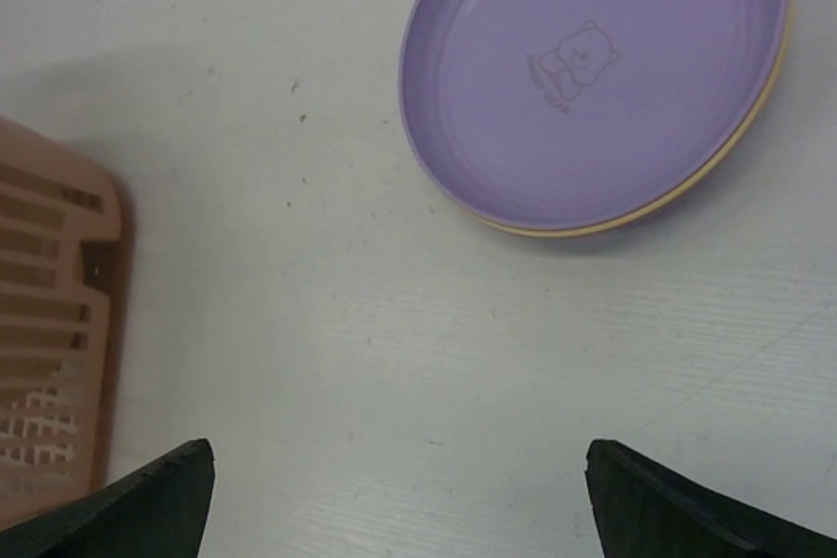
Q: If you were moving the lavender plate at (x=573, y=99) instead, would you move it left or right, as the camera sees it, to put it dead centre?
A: left
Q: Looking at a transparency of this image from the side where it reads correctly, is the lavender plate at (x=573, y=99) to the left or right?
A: right
